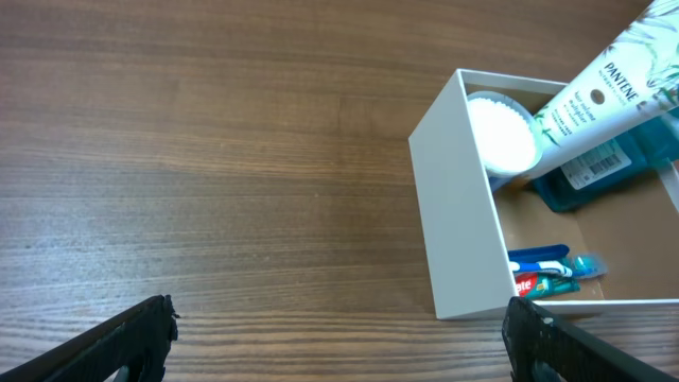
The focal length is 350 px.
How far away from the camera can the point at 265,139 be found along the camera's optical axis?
1.090 feet

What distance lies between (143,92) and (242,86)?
0.092m

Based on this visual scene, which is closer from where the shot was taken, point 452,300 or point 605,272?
point 452,300

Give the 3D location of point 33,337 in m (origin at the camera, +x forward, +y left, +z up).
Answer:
(0.230, 0.207, -0.098)

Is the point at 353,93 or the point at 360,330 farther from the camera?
the point at 353,93

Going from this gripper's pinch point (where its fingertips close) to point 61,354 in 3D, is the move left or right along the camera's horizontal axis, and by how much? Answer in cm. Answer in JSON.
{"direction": "left", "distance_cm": 5.0}

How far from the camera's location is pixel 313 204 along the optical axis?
0.314 m

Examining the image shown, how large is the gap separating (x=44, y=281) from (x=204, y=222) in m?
0.115

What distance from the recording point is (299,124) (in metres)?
0.348

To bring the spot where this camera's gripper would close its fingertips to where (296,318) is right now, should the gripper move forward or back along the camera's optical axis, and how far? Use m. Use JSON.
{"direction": "forward", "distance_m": 0.175}

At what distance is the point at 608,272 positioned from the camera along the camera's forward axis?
0.334 meters

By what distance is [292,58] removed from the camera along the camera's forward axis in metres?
0.383

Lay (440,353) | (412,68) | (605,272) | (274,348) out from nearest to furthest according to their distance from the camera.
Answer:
(274,348), (440,353), (605,272), (412,68)

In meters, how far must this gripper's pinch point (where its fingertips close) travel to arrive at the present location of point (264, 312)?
0.191

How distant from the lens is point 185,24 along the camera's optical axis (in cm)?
37.1

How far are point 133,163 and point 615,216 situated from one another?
0.448 m

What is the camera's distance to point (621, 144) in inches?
11.33

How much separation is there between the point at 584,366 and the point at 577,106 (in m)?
0.273

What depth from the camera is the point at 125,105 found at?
0.316 metres

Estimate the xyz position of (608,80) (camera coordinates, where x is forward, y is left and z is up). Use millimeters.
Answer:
(253, -199, 83)

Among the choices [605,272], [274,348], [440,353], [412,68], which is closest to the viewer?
[274,348]

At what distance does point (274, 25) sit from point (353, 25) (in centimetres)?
9.9

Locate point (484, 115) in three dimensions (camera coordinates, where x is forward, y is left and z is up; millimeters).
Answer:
(291, -122, 65)

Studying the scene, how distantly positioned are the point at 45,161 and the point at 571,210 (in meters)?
0.506

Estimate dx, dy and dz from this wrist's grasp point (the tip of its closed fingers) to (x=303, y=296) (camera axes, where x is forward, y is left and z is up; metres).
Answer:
(0.183, 0.028, -0.051)

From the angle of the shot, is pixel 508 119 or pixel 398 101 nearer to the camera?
pixel 508 119

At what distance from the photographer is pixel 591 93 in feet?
0.866
